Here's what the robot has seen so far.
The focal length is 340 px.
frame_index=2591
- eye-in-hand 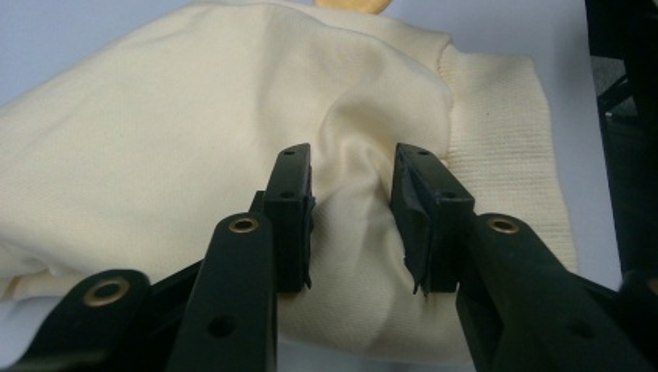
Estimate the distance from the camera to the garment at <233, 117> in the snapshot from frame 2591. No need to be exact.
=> Seen from the camera, the garment at <233, 117> in the snapshot from frame 2591 lies at a depth of 14 centimetres.
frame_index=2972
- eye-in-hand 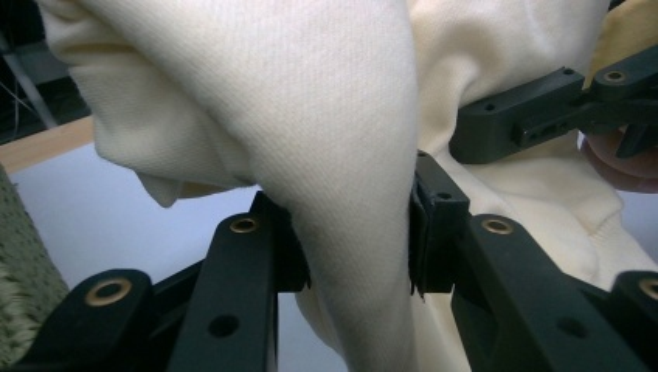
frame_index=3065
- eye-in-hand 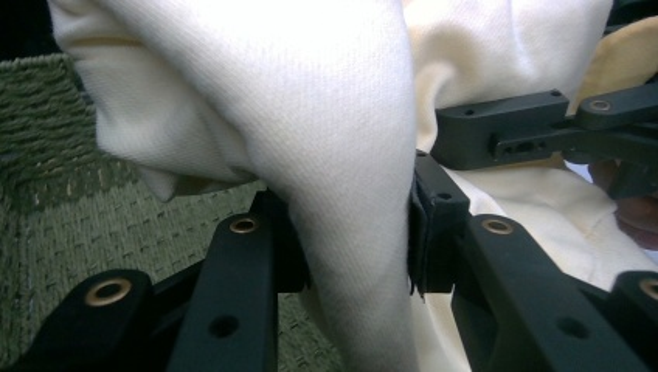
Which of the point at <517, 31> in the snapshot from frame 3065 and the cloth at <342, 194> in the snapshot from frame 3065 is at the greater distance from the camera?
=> Of the two, the point at <517, 31> in the snapshot from frame 3065 and the cloth at <342, 194> in the snapshot from frame 3065, the farther is the point at <517, 31> in the snapshot from frame 3065.
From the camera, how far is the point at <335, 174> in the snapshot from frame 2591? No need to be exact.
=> The distance between the lens and the point at <335, 174> in the snapshot from frame 2591 is 12 centimetres.
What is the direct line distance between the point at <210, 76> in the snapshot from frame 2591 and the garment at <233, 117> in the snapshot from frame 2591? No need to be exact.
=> The real-world distance between the point at <210, 76> in the snapshot from frame 2591 and the garment at <233, 117> in the snapshot from frame 2591 is approximately 3 centimetres.
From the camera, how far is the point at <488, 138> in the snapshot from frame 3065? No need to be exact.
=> The point at <488, 138> in the snapshot from frame 3065 is at a depth of 10 centimetres.
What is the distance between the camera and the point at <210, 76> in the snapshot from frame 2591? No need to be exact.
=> The camera sees the point at <210, 76> in the snapshot from frame 2591 at a depth of 15 centimetres.
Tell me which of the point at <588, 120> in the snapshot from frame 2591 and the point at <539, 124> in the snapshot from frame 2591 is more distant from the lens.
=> Comparing the point at <539, 124> in the snapshot from frame 2591 and the point at <588, 120> in the snapshot from frame 2591, the more distant object is the point at <588, 120> in the snapshot from frame 2591.
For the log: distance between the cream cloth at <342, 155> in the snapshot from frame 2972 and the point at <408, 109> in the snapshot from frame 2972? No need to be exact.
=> Measured in 3D, the distance from the cream cloth at <342, 155> in the snapshot from frame 2972 to the point at <408, 109> in the snapshot from frame 2972 is 2 centimetres.
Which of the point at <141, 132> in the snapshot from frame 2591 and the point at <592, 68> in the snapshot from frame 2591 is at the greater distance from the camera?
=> Of the point at <141, 132> in the snapshot from frame 2591 and the point at <592, 68> in the snapshot from frame 2591, the more remote from the camera is the point at <592, 68> in the snapshot from frame 2591.
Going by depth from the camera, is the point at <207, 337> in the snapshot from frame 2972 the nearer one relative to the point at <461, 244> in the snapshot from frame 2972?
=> yes
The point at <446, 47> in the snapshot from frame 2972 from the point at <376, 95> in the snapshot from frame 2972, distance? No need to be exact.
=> The 3D distance between the point at <446, 47> in the snapshot from frame 2972 and the point at <376, 95> in the snapshot from frame 2972 comes to 6 centimetres.
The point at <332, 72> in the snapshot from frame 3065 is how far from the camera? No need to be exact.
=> The point at <332, 72> in the snapshot from frame 3065 has a depth from the camera of 7 centimetres.
